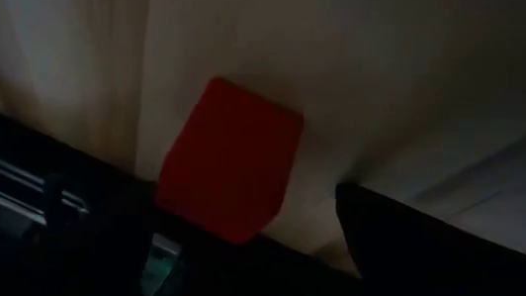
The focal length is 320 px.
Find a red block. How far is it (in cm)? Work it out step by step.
Location: (230, 160)
Edges: (203, 226), (261, 96)
Apparent span = sqrt((261 - 203)^2 + (226 - 96)^2) = 142 px
Real span ≈ 3.8 cm
Depth = focal length * real span / apparent span = 320 * 3.8 / 142 = 8.6 cm
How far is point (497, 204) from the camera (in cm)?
8.7
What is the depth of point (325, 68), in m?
0.075
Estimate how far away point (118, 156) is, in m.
0.145
